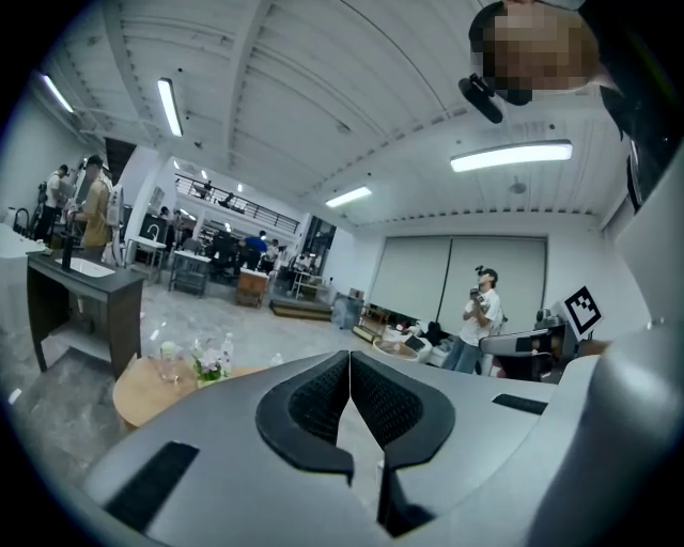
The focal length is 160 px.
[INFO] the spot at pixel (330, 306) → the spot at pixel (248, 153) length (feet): 13.4
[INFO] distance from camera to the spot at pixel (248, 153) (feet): 7.5
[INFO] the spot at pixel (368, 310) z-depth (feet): 12.7
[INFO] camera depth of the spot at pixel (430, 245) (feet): 10.6
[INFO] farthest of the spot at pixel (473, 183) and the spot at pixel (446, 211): spot at pixel (446, 211)
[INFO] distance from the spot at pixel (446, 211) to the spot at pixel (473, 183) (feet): 3.0
